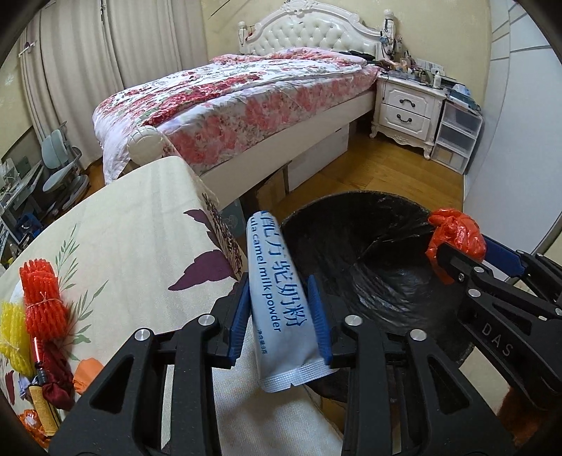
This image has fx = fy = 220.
Question: I want to know how far point column 288, row 97 is from the camera.
A. 34.4 centimetres
B. 73.4 centimetres
C. 156.9 centimetres
D. 335.3 centimetres
Answer: B. 73.4 centimetres

Question: Tell me the distance from the viewpoint to point column 112, row 158.
A. 20.3 centimetres
B. 42.7 centimetres
Answer: B. 42.7 centimetres

Question: Say which is nearer to the lens: point column 284, row 266 or point column 371, row 200.
A. point column 371, row 200
B. point column 284, row 266
Answer: B. point column 284, row 266

Question: Which is nearer to the camera, would you say: point column 374, row 202 or point column 202, row 255?
A. point column 202, row 255
B. point column 374, row 202
Answer: A. point column 202, row 255

Question: Not the pixel distance, the real one: how far is point column 374, row 202 from point column 288, row 97?
A. 98.7 centimetres
B. 150.5 centimetres
C. 64.8 centimetres
D. 42.5 centimetres
Answer: C. 64.8 centimetres

